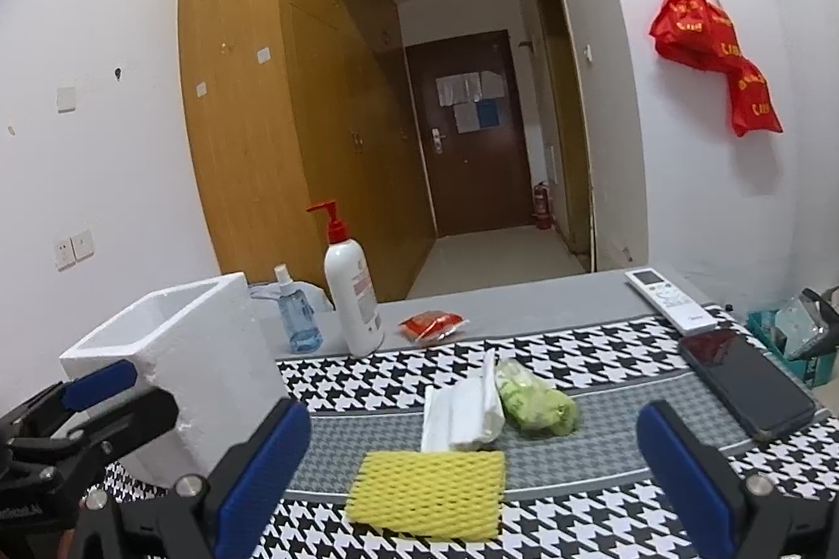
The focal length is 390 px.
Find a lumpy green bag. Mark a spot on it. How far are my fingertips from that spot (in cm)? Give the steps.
Where the fingertips would meet: at (476, 396), depth ≈ 12.9 cm
Lumpy green bag: at (534, 406), depth ≈ 30.6 cm
Forward = object depth - fingertip depth = 30.6 - 12.9 = 17.7 cm
Right of the fingertips ≈ 4.9 cm
Down from the fingertips ≈ 5.9 cm
Total distance = √(forward² + right² + down²) = √(17.7² + 4.9² + 5.9²) = 19.3 cm
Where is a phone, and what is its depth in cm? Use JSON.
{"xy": [753, 389], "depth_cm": 27.9}
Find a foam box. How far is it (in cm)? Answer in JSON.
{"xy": [194, 340], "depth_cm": 27.0}
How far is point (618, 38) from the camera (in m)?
1.143
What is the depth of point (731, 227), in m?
1.278
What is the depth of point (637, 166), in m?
1.315
